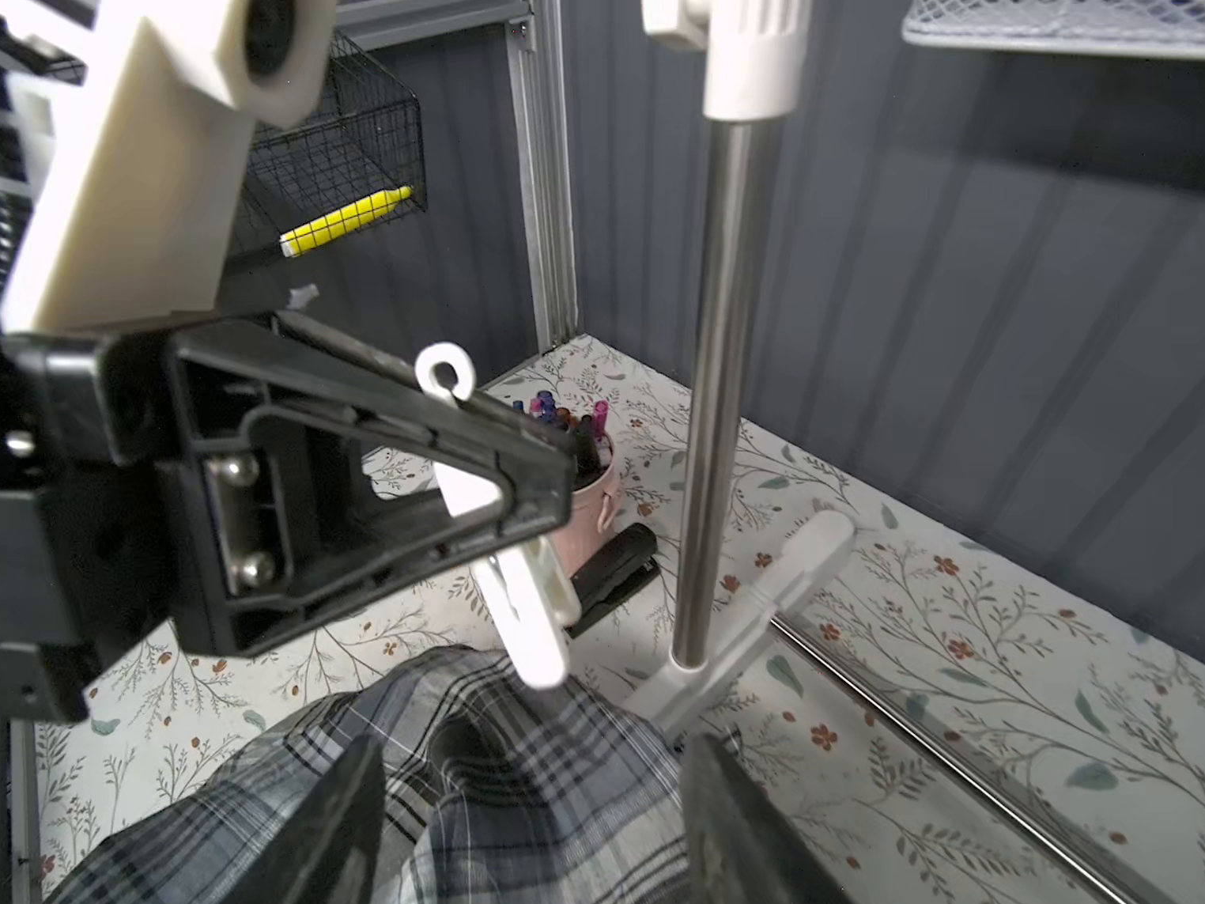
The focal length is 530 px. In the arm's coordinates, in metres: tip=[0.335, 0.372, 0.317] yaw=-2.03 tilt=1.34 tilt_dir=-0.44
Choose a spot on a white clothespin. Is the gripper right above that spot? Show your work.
White clothespin: pixel (524, 582)
Going straight down, the gripper lands: below the image
Offset right in the image ≈ -0.005 m
Offset up in the image ≈ 0.039 m
Image right, in the arm's axes = (cos(yaw), sin(yaw)) = (cos(-2.03), sin(-2.03)) = (-0.443, -0.896)
Image up, in the arm's axes = (-sin(yaw), cos(yaw)) = (0.896, -0.443)
Move = offset right · image right + offset up · image up = -0.005 · (-0.443, -0.896) + 0.039 · (0.896, -0.443) = (0.037, -0.013) m
New position = tip + move = (0.335, 0.372) + (0.037, -0.013) = (0.372, 0.359) m
Distance to move = √(0.037² + (-0.013)²) = 0.039 m
Lined up (within 0.02 m)? 0.039 ≥ 0.02, so no
